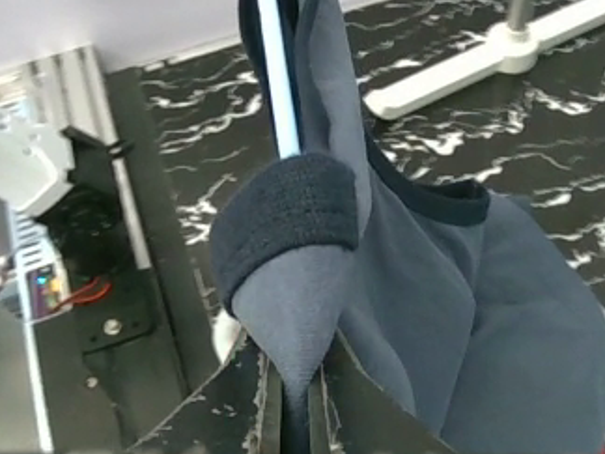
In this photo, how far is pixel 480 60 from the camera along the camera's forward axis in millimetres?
812

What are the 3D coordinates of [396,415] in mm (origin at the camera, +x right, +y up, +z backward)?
(11, -23, -89)

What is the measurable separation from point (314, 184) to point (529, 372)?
400 mm

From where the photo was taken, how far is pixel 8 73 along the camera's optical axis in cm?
88.3

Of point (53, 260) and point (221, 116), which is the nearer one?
point (53, 260)

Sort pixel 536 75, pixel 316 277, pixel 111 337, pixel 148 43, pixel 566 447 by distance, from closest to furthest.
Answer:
pixel 316 277 < pixel 566 447 < pixel 111 337 < pixel 536 75 < pixel 148 43

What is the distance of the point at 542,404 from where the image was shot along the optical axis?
1.519ft

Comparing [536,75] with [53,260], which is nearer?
[53,260]

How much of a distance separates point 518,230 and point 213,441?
490 millimetres

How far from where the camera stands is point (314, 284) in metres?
0.11

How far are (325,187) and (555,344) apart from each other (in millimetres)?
418

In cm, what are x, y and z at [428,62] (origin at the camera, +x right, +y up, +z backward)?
(14.5, 19.0, -84.4)

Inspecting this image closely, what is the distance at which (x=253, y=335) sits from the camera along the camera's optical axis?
0.12 metres

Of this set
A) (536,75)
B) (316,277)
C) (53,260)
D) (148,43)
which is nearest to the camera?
(316,277)

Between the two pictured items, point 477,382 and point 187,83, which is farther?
point 187,83

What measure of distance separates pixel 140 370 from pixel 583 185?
1.533 ft

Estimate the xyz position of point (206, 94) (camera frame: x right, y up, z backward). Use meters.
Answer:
(-0.111, 0.153, -0.845)

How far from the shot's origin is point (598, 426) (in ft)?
1.59

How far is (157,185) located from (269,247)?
2.254 feet

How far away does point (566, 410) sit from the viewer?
1.538 ft

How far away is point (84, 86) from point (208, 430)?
2.741 feet

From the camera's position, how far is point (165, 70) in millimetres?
875

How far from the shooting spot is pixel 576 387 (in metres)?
0.48
